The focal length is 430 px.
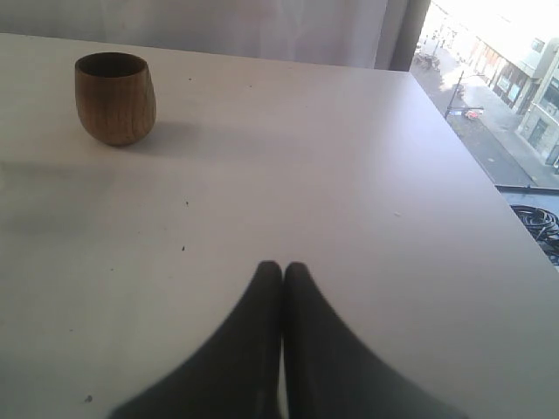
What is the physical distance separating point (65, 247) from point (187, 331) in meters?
0.126

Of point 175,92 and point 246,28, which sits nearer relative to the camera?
point 175,92

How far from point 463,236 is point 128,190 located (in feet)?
1.021

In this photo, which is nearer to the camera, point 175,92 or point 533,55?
point 175,92

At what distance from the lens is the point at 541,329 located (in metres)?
0.319

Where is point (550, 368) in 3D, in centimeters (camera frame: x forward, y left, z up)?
(29.2, -18.3, -12.1)

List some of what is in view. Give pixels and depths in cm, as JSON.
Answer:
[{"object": "wooden cup", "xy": [114, 98], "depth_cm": 41.1}]

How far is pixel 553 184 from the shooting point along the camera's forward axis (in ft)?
6.304

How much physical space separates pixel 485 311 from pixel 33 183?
0.396 metres

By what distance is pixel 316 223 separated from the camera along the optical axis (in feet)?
1.285

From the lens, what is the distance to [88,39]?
0.723m

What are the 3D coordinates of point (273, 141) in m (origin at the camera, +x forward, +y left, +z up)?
(0.503, 0.006, 0.057)

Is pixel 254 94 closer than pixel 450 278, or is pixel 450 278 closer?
pixel 450 278

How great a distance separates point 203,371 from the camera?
67 millimetres

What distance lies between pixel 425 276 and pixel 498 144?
1.980 meters

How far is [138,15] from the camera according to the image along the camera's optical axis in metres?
0.702

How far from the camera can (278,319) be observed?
93 millimetres

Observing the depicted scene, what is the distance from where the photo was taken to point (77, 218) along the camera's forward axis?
0.364 metres
